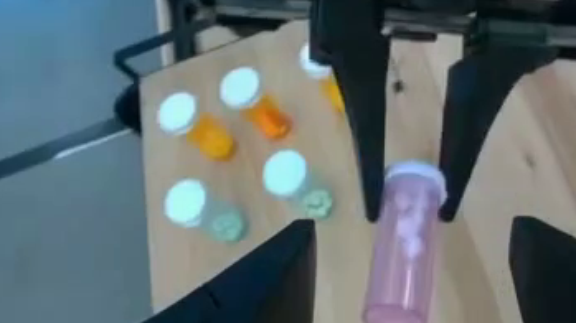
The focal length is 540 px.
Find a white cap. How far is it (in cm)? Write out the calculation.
Position in the image: (286, 163)
Endpoints: (284, 150), (284, 196)
Apparent size = 196 − 150 = 46 px
Physical size ≈ 2.7 cm
Distance from the camera = focal length × physical size / apparent size = 540 × 2.7 / 46 = 31.7 cm
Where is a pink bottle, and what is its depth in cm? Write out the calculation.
Position in the image: (415, 183)
Endpoints: (376, 243), (434, 253)
Apparent size = √((434 − 376)² + (253 − 243)²) = 59 px
Physical size ≈ 2.2 cm
Distance from the camera = focal length × physical size / apparent size = 540 × 2.2 / 59 = 20.1 cm
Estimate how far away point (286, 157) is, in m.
0.306
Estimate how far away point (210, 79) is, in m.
0.418
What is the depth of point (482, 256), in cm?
46.2
